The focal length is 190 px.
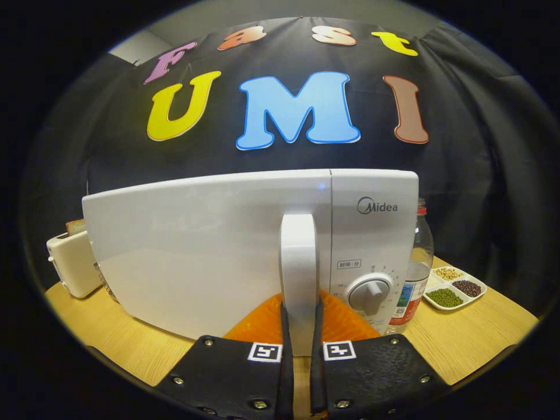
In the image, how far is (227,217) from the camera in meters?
0.133

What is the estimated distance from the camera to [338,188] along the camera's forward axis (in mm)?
122

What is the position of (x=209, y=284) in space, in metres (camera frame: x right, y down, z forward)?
(-0.062, 0.071, 0.144)

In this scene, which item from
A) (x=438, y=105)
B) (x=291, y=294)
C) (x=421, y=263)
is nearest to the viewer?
(x=291, y=294)

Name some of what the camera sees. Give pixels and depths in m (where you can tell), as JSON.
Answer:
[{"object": "clear water bottle", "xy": [416, 268]}, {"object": "white toaster", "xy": [70, 263]}, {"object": "wooden table", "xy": [472, 338]}, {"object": "white microwave", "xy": [204, 251], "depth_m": 0.140}, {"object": "round dial", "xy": [369, 293]}]

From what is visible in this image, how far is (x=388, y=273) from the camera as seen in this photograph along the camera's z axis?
130 millimetres

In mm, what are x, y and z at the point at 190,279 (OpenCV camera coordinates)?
(-81, 68, 146)

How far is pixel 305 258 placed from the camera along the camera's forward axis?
0.103 meters

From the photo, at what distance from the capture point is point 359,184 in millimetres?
120

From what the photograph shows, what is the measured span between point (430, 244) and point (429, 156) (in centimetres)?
47.7

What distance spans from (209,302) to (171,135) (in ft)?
2.017

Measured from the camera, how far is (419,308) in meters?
0.216

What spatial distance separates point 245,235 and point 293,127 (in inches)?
17.61

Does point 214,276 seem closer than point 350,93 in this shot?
Yes

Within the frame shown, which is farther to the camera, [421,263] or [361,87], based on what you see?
[361,87]

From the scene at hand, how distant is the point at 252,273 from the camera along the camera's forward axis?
13.8cm

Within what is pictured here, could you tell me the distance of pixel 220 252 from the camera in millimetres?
138

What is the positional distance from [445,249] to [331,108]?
0.665 meters
